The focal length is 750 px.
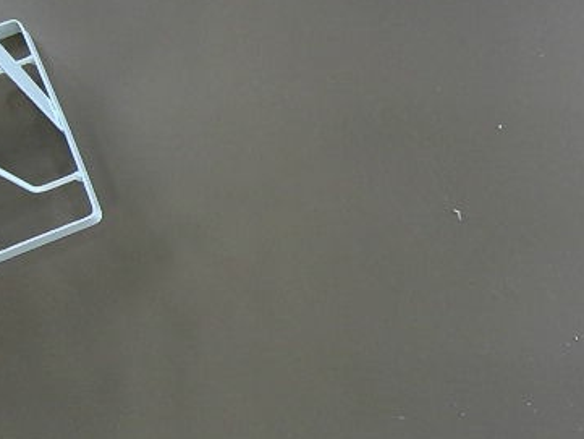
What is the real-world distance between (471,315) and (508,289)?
28mm

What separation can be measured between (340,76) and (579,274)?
0.191 meters

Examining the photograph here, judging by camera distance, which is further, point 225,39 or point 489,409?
point 225,39

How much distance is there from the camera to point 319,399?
42.9 centimetres

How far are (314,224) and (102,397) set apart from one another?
0.497 feet

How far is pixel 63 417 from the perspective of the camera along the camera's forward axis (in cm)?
42.9

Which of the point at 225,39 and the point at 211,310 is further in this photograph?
the point at 225,39

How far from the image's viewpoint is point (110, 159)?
0.460 metres

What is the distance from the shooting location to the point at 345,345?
1.426ft

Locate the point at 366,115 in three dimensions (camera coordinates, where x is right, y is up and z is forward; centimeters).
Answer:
(4.6, 6.4, 46.4)

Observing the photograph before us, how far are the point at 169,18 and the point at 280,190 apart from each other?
13.0 cm

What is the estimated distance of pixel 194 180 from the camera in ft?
1.498

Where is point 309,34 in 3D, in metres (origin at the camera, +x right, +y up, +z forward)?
(0.011, 0.117, 0.475)

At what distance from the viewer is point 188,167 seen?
0.458 metres

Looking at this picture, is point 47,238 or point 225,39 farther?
point 225,39

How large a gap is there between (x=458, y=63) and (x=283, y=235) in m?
0.157

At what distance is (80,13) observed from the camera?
1.573 ft

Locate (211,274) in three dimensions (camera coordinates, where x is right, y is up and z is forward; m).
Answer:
(-0.046, -0.032, 0.444)

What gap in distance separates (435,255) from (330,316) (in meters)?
0.073

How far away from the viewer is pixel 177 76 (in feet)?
1.544

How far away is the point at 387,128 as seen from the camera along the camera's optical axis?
0.462m
